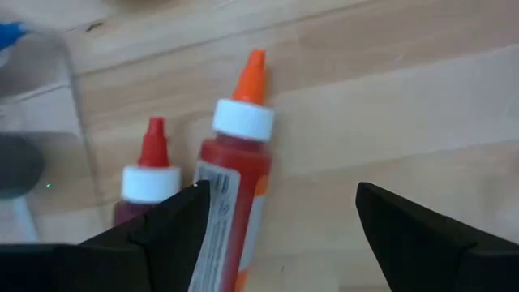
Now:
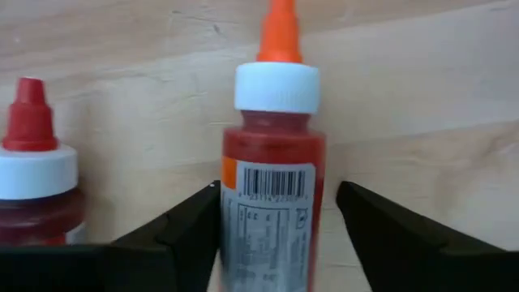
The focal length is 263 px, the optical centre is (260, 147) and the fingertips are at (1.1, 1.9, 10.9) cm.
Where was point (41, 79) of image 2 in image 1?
[167, 117]
